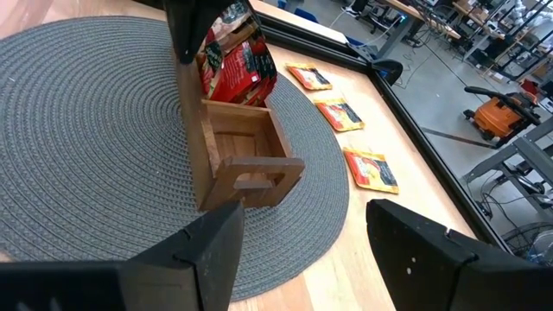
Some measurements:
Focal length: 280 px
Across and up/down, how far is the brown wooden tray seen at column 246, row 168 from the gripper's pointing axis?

left: 3.4 cm, down: 2.6 cm

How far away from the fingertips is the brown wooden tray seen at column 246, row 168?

10.1 cm

